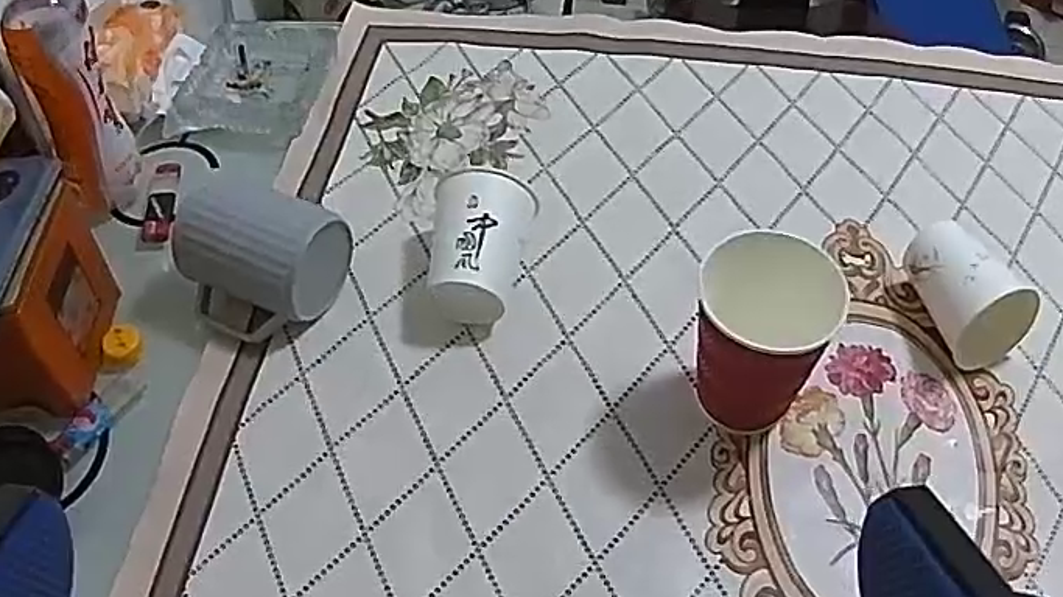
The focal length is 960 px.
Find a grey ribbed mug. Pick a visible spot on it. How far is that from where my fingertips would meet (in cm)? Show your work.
Where the fingertips would meet: pixel (457, 462), depth ≈ 13.1 cm
Grey ribbed mug: pixel (259, 246), depth ≈ 62.1 cm
Ahead = object depth − fingertip depth = 62.1 − 13.1 = 49.0 cm
Right of the fingertips ≈ -13.2 cm
Down from the fingertips ≈ -1.3 cm
Distance = √(ahead² + right² + down²) = √(49.0² + (-13.2)² + (-1.3)²) = 50.8 cm
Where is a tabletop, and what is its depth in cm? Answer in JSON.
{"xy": [533, 586], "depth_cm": 51.9}
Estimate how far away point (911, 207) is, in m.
0.701
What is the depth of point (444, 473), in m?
0.576
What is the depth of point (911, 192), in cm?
71.2
